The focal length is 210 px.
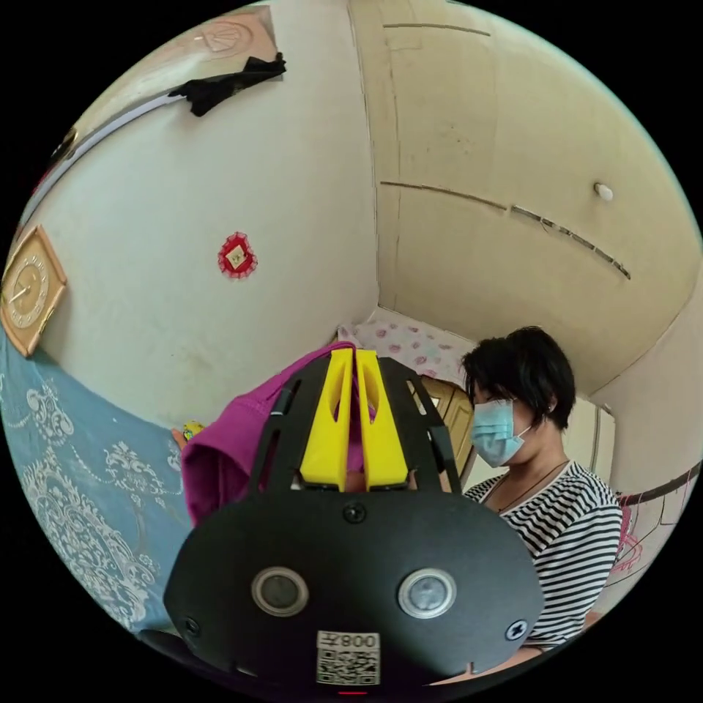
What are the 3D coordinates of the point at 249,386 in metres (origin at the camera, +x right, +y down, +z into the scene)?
(-0.981, 0.264, 1.772)

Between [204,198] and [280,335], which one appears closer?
[204,198]

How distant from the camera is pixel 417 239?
2293 millimetres

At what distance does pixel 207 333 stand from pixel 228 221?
75.7 cm

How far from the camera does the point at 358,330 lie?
3.085 meters

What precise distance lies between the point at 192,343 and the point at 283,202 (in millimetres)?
1216

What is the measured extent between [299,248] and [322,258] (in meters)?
0.354

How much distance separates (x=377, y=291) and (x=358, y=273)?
2.386ft

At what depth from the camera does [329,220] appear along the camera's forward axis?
68.66 inches

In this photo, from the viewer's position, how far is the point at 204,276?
102.0 cm

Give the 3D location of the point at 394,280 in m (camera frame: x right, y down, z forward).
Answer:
(0.607, -1.165, 2.950)

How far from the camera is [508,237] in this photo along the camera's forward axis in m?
1.674

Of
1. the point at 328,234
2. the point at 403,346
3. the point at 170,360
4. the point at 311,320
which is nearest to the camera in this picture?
the point at 170,360

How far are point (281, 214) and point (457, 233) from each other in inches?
75.95

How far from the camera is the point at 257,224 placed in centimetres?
116.5

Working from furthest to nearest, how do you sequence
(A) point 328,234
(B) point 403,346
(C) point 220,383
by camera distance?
(B) point 403,346, (A) point 328,234, (C) point 220,383

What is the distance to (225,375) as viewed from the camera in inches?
58.62

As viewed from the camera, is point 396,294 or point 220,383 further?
point 396,294

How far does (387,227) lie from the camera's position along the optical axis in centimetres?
234.7

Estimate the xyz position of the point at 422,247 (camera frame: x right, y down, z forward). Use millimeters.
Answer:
(874, -1413, 2344)

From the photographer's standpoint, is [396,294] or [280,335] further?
[396,294]

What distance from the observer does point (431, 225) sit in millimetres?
2060

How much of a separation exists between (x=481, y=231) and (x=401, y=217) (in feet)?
3.198
